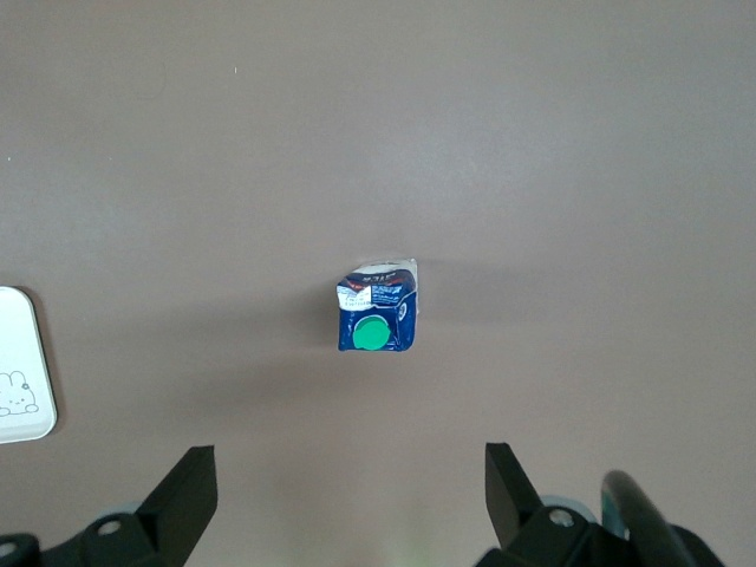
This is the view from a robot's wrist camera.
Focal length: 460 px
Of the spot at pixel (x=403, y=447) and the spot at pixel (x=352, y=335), the spot at pixel (x=352, y=335) is higher.
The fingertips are 46.5 centimetres off the table.
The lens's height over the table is 61.8 centimetres.
